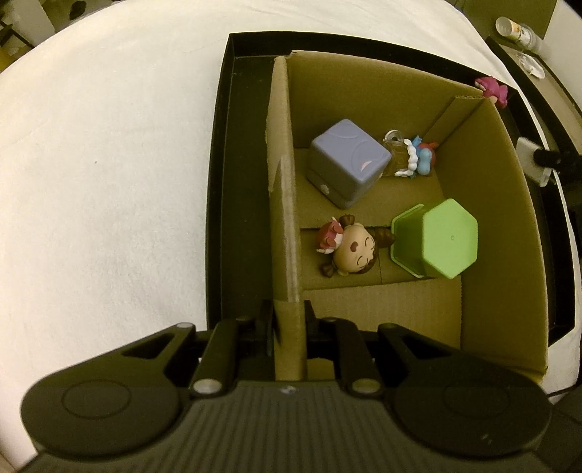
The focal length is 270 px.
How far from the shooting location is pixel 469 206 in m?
0.168

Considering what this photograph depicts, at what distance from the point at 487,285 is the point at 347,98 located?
0.522ft

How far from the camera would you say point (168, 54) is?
0.208 metres

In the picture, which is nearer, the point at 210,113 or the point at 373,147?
the point at 373,147

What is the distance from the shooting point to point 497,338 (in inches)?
5.35

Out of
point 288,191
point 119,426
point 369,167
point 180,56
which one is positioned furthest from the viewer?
point 180,56

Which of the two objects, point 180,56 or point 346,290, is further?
point 180,56

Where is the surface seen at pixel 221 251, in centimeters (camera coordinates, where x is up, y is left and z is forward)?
(-0.5, 4.1, 17.6)

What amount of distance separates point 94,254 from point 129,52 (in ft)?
0.741

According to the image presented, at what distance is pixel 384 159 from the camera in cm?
14.5

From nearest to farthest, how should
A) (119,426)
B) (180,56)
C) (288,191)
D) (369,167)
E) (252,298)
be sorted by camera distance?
(119,426)
(288,191)
(369,167)
(252,298)
(180,56)

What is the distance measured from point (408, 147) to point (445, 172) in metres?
0.043

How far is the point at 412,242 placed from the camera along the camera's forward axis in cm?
15.7

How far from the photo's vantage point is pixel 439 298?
0.176 meters

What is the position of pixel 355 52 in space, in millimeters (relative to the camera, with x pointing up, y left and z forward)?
(181, -69, 202)

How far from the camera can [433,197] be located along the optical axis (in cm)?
19.3

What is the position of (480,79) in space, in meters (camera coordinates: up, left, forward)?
(0.195, -0.233, 0.210)

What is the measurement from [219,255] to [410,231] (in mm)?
125

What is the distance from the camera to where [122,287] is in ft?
0.551

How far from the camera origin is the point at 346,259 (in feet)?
0.525

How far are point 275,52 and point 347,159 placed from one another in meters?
0.145

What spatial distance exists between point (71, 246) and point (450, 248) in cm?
27.6

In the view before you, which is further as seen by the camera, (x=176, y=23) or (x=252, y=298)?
(x=176, y=23)
